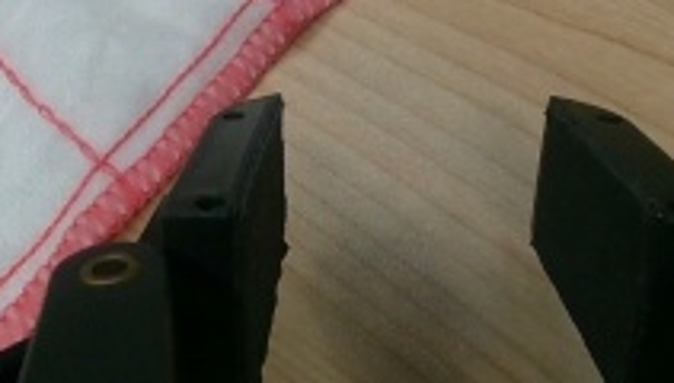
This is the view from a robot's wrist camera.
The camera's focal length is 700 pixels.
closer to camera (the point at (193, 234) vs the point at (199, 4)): the point at (193, 234)
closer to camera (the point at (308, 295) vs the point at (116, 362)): the point at (116, 362)
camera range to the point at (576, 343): 115 mm
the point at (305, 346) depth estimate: 117 mm
